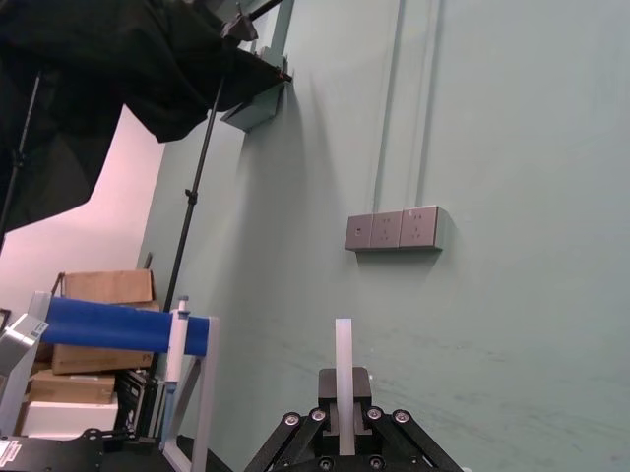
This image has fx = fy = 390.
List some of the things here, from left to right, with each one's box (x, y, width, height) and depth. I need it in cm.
- black tripod stand: [0, 71, 41, 183]; 105.4 cm
- black fabric softbox: [0, 0, 284, 229]; 112.3 cm
- white box: [20, 394, 98, 45]; 146.4 cm
- cardboard box: [29, 370, 85, 34]; 150.2 cm
- blue cylinder roll: [42, 297, 167, 59]; 57.6 cm
- cardboard box: [52, 301, 108, 74]; 161.7 cm
- cardboard box: [61, 269, 93, 35]; 173.1 cm
- white metal frame: [163, 318, 57, 154]; 70.1 cm
- black tripod stand: [163, 0, 120, 312]; 115.6 cm
- wall power socket: [345, 206, 103, 46]; 81.8 cm

